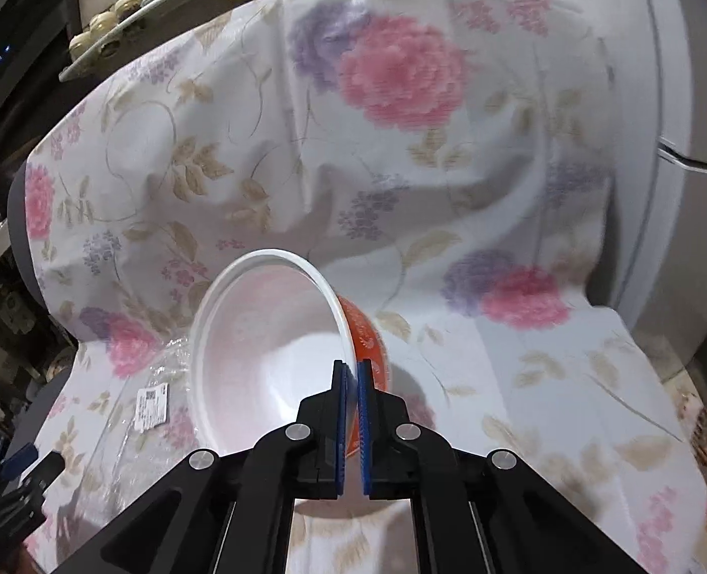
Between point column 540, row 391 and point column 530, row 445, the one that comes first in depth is point column 530, row 445.
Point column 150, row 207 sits 246 millimetres from the camera.
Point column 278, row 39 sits 198 millimetres from the camera.
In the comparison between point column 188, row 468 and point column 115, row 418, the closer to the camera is point column 188, row 468.
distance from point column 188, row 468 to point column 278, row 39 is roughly 294 millimetres
